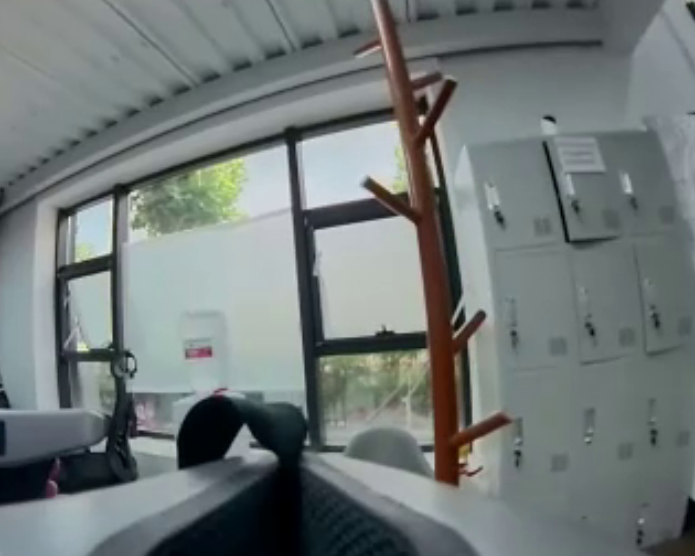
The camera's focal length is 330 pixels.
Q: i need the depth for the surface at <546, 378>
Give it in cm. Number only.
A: 115.3
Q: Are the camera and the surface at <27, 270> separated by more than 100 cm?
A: Yes.
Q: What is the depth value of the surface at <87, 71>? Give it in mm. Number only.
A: 1576
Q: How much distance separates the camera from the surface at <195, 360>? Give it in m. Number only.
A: 1.563
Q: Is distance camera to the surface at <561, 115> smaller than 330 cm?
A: Yes.
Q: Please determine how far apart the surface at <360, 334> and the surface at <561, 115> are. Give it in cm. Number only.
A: 174.6
